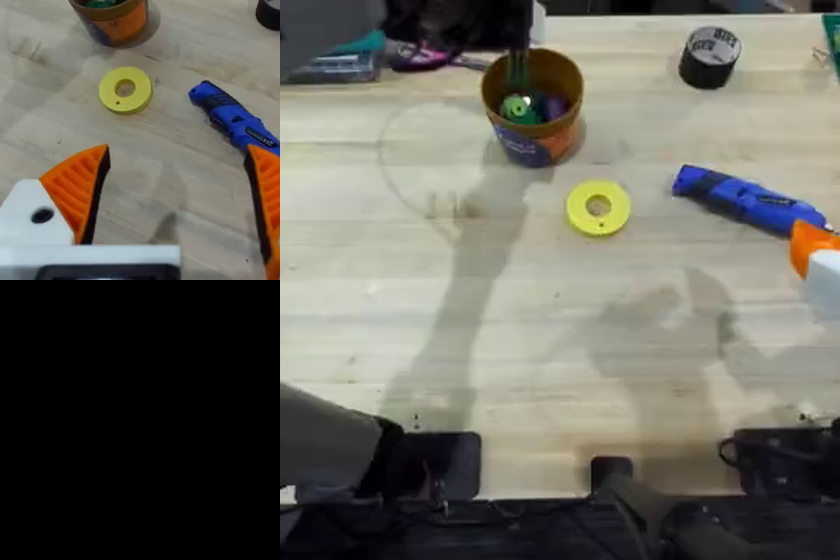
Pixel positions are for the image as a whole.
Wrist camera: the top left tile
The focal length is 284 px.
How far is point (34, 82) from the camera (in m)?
0.516
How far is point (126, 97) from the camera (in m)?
0.474
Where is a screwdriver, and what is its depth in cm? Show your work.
Location: (239, 125)
Endpoints: (231, 143), (258, 118)
Size in pixels = √((258 − 231)² + (143 − 118)²) = 37 px
Real size ≈ 5.6 cm
Distance from the camera = focal length × real size ÷ size in pixels = 284 × 5.6 ÷ 37 = 43.0 cm
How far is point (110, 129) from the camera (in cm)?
47.1
